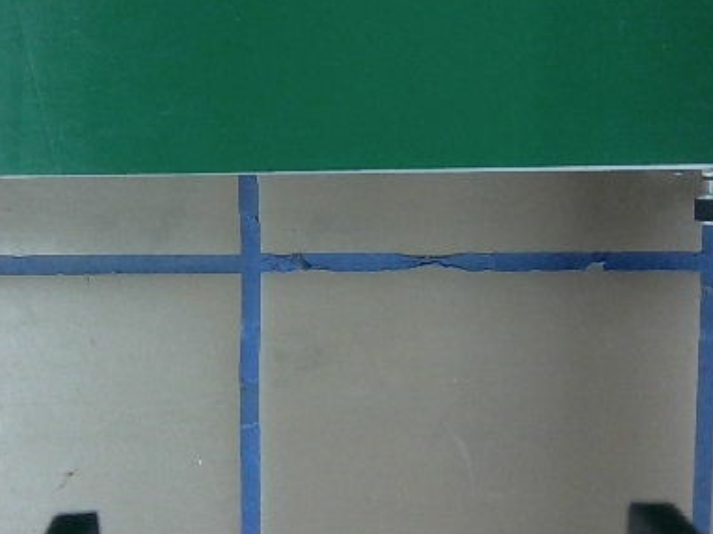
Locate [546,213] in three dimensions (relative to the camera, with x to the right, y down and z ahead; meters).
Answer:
(0.098, -0.028, 0.452)

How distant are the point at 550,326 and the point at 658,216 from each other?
0.08 meters

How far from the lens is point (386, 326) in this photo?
1.489 ft

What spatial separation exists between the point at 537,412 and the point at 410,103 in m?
0.19

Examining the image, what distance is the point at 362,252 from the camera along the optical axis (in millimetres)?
448

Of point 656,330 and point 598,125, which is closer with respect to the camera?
point 598,125

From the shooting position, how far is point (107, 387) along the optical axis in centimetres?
44.8

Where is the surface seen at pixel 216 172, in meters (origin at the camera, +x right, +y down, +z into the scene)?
(-0.059, -0.040, 0.358)

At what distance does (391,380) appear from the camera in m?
0.46

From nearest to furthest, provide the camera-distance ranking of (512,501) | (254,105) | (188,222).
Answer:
(254,105) < (188,222) < (512,501)

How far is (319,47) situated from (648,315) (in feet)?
0.76

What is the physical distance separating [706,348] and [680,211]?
0.244ft

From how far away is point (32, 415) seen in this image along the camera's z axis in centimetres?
44.7

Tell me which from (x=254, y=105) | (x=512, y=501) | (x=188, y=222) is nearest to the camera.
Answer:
(x=254, y=105)

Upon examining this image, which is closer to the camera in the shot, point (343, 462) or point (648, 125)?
point (648, 125)

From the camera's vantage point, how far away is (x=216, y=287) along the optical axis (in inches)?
17.51

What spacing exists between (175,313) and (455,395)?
152 millimetres

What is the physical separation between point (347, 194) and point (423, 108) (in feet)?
0.30

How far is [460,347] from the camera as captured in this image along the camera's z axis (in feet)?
1.50

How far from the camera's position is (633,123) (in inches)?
14.66

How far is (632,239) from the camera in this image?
0.46m

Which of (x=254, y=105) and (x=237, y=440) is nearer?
(x=254, y=105)

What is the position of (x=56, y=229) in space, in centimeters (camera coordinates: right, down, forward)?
(-15.4, -1.9, 43.5)
